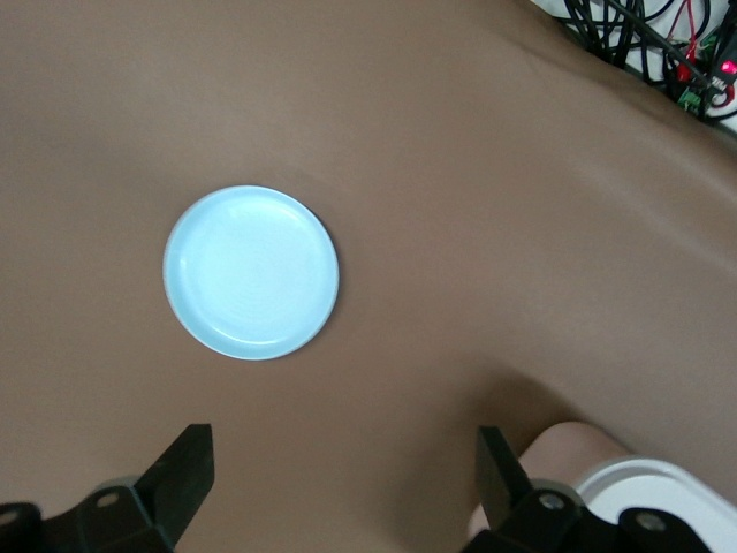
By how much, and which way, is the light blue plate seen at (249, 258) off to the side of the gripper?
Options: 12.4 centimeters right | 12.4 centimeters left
12.4 centimeters left
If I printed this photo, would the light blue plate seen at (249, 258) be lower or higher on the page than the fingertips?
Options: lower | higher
higher
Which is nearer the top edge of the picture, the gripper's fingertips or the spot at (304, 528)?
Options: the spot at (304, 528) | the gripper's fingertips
the gripper's fingertips
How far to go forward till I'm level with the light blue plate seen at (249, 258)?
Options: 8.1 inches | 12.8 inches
12.8 inches
